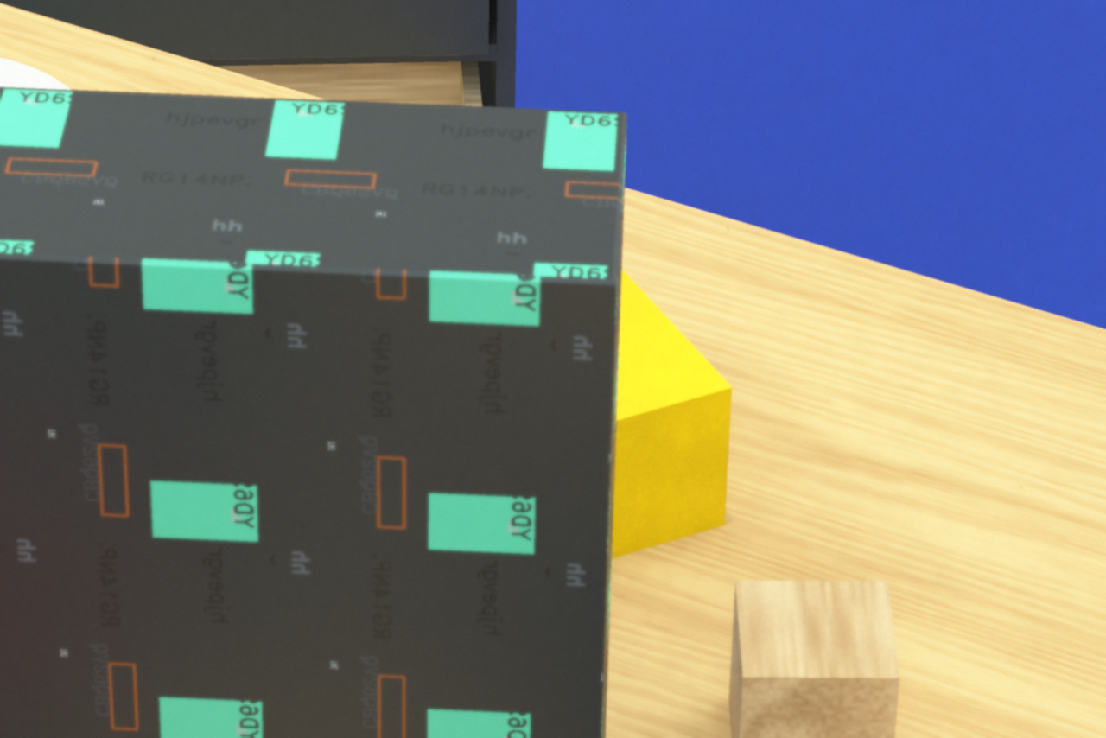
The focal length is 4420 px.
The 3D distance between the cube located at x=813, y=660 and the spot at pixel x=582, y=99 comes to 1.803 meters.
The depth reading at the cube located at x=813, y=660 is 0.940 meters.
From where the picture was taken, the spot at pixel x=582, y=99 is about 2.728 meters away.
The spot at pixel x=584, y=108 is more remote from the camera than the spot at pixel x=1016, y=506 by 1.678 meters.
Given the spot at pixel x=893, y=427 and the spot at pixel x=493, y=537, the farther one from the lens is the spot at pixel x=893, y=427.
